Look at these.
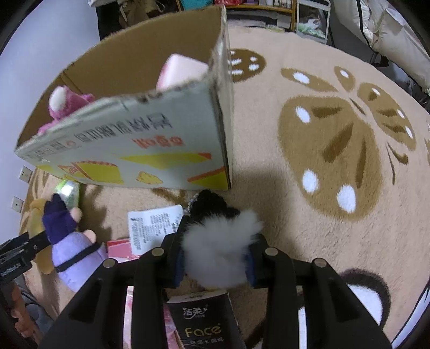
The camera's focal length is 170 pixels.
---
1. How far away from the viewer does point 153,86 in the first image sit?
191mm
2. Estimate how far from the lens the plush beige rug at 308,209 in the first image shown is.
126mm
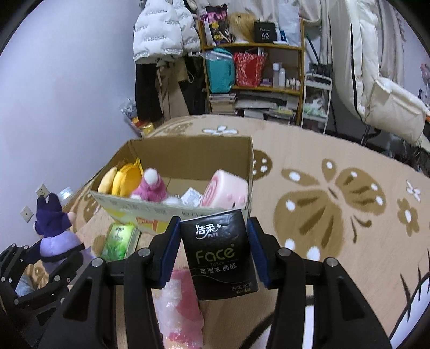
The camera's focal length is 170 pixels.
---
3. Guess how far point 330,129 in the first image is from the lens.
148mm
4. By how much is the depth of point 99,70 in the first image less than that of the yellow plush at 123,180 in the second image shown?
86mm
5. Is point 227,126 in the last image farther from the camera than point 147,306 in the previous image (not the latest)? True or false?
true
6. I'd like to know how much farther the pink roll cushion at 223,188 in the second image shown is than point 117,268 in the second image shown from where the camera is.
160mm
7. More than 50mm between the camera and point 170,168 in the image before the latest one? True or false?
true
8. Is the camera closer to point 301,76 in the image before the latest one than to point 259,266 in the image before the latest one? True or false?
false
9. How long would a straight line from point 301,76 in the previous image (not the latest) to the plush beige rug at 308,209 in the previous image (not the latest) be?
194mm
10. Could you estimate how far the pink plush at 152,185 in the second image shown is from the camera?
218mm
